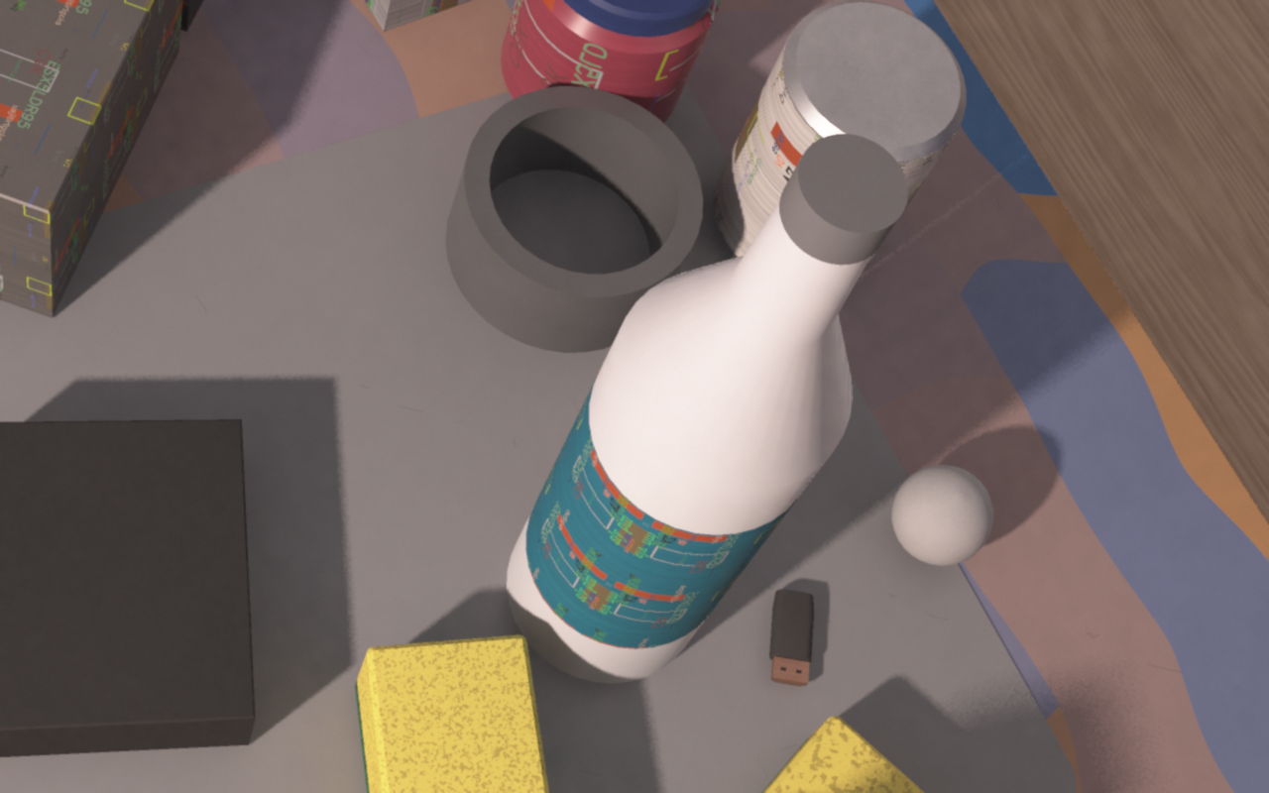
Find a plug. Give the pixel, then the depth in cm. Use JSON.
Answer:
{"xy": [791, 636], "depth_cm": 81.7}

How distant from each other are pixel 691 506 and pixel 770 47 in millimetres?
355

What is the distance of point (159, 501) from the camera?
0.755 meters

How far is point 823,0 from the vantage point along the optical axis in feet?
3.173

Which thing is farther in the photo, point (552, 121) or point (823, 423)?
point (552, 121)

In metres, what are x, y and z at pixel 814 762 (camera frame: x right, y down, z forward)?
(0.065, 0.133, 0.775)

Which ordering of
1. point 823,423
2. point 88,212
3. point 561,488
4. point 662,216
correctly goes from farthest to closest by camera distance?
point 662,216 → point 88,212 → point 561,488 → point 823,423

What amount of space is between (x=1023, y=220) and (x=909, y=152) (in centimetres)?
15.2

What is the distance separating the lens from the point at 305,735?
2.511 feet

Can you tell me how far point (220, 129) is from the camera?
0.866 m

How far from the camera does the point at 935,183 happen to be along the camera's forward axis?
937 millimetres

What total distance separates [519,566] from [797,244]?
261 millimetres

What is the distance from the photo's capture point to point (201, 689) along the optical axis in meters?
0.730

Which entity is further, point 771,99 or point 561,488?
point 771,99

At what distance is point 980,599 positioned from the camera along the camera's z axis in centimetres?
85.3

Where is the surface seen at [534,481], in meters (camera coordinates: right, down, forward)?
(-0.039, 0.033, 0.830)

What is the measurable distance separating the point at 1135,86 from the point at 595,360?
4.019 feet

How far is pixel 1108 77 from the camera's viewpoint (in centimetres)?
195.2
